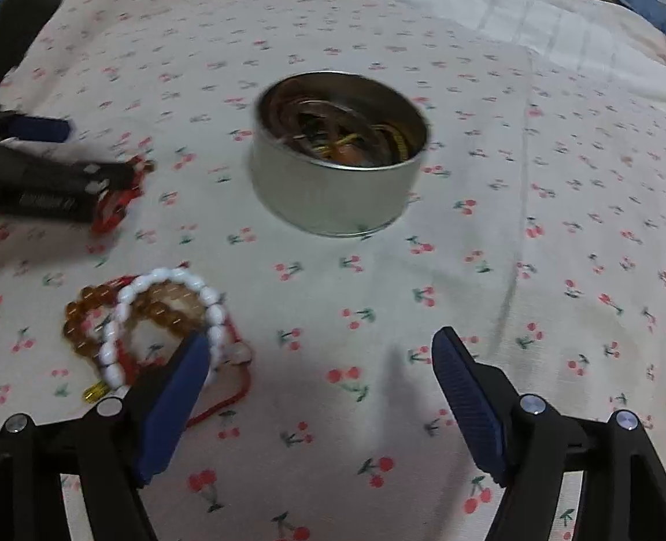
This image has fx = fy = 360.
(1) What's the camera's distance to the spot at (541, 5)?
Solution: approximately 385 mm
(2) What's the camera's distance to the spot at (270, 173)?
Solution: approximately 174 mm
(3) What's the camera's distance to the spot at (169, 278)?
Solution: approximately 164 mm
